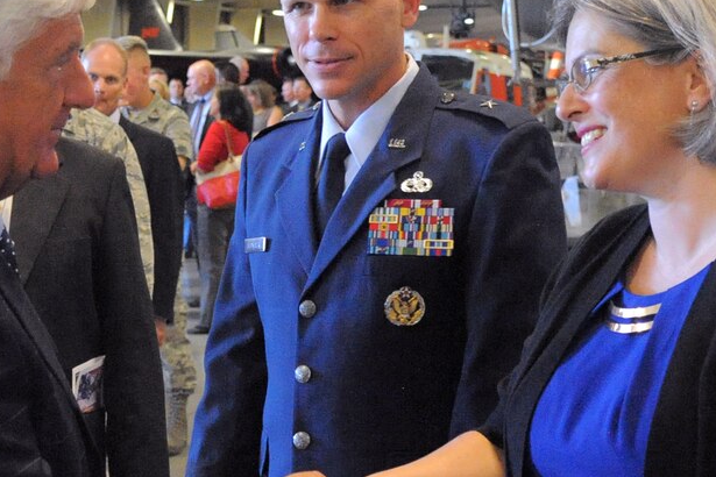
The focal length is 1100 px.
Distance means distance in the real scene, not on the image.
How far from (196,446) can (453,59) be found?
13.3 meters

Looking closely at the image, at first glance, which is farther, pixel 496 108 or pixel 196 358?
pixel 196 358

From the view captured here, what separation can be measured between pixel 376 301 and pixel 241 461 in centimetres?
41

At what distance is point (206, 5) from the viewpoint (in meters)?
31.0

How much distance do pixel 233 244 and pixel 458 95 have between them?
0.48 metres

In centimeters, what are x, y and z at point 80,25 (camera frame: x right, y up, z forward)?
(-32, 24, 126)

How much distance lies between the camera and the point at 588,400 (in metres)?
1.36

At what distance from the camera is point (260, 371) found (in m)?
1.93

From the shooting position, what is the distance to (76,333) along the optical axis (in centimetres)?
207

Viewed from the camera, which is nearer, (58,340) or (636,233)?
(636,233)

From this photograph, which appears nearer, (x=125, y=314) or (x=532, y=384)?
(x=532, y=384)

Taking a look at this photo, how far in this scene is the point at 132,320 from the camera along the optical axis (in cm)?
212

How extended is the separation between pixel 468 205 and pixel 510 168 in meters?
0.09

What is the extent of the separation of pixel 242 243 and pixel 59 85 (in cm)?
77

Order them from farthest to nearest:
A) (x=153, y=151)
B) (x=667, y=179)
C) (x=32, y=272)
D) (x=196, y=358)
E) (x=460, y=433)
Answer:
(x=196, y=358) > (x=153, y=151) > (x=32, y=272) > (x=460, y=433) > (x=667, y=179)

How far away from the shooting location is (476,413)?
1.68 meters

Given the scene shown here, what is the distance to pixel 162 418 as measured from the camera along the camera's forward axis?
213 centimetres

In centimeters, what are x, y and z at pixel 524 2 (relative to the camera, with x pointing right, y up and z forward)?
(84, 118, 559)

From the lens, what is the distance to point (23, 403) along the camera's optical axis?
1103 mm

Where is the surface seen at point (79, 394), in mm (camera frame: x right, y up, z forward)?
(-517, -291, 2024)

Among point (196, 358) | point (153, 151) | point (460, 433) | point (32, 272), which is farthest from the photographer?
point (196, 358)

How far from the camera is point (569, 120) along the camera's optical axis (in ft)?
4.85

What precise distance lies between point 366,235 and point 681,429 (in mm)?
689
